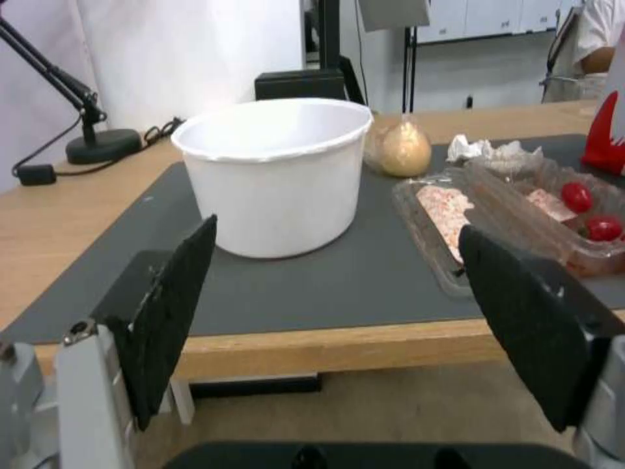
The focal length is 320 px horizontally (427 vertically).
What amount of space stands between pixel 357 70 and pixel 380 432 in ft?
7.799

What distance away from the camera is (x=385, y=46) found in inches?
110.02

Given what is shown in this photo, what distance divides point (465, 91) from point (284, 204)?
313.2 centimetres

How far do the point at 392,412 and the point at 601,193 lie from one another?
40.00 inches

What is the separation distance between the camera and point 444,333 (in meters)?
0.254

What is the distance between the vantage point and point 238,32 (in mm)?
784

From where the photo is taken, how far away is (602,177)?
43.8 cm

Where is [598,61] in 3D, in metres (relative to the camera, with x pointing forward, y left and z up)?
(1.678, -1.529, 0.697)

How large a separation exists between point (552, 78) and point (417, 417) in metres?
1.794

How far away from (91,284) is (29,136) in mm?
769

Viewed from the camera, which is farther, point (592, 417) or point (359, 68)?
point (359, 68)

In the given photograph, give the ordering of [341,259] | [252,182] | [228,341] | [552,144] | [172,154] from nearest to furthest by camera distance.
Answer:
[228,341], [252,182], [341,259], [552,144], [172,154]

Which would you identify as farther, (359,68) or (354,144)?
(359,68)

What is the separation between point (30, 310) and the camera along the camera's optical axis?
278 millimetres

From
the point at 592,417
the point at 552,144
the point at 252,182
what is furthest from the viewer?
the point at 552,144

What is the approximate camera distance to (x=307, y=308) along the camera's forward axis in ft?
0.918

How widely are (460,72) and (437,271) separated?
304.9cm

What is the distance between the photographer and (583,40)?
1747 millimetres

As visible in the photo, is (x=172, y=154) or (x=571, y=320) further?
(x=172, y=154)

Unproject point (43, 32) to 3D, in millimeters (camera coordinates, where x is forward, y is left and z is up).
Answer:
(736, 628, 356)

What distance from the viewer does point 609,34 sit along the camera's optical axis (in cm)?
169.2

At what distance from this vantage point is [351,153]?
318 millimetres

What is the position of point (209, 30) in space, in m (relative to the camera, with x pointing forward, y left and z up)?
(0.783, 0.255, 0.382)
